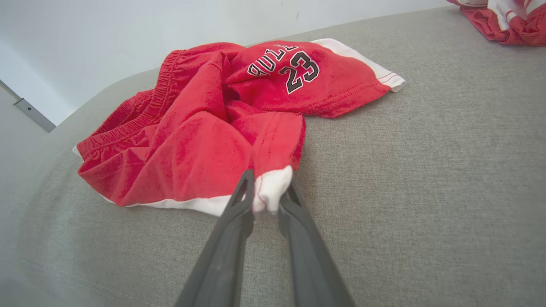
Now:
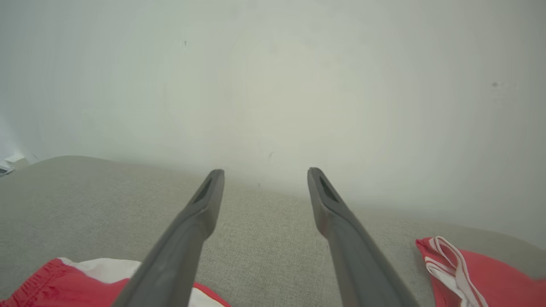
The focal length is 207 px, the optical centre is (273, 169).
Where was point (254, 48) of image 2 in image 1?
out of view
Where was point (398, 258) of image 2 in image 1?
[433, 13]
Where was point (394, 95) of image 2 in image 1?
out of view
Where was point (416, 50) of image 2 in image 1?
out of view
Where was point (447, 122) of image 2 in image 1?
out of view
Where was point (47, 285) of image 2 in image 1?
[178, 59]
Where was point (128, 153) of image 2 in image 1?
hidden
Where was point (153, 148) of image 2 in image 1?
[187, 47]
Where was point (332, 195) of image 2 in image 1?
on the gripper
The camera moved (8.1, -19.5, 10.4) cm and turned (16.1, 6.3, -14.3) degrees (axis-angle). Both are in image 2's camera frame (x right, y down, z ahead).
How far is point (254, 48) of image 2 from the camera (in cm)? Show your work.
Match in image 1: out of view, so can't triangulate
Estimated depth ≈ 40.1 cm
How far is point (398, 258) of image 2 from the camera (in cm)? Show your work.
Match in image 1: (433, 13)
Lens distortion: too large to triangulate
Estimated depth ≈ 26.5 cm
